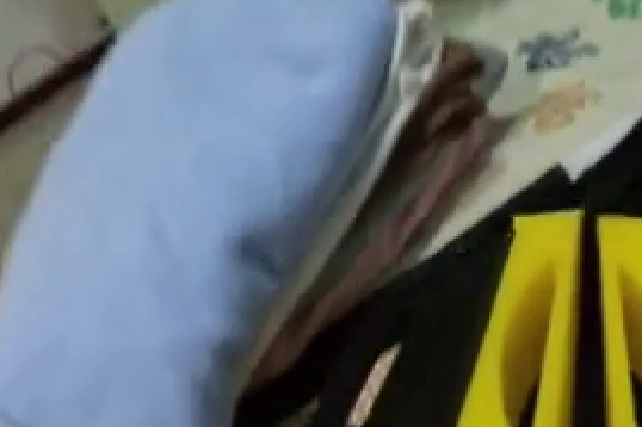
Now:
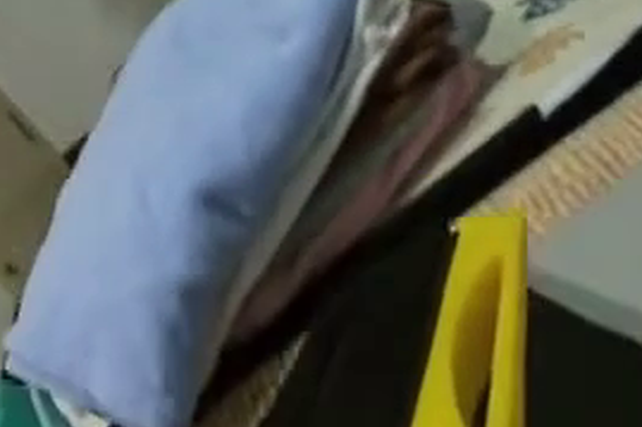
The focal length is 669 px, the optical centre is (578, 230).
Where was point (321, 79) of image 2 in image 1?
[358, 123]
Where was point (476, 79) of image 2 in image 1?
[483, 132]
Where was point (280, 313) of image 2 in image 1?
[288, 370]
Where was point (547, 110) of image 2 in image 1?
[574, 173]
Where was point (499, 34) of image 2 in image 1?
[510, 85]
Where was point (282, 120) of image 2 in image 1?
[318, 164]
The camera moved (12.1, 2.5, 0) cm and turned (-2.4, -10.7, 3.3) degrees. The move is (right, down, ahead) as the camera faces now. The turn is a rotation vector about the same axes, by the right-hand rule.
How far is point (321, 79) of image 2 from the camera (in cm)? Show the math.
Match in image 1: (358, 123)
Lens distortion: too large to triangulate
Estimated depth ≈ 48.5 cm
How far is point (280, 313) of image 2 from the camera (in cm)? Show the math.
Match in image 1: (288, 370)
Lens distortion: too large to triangulate
Estimated depth ≈ 50.7 cm
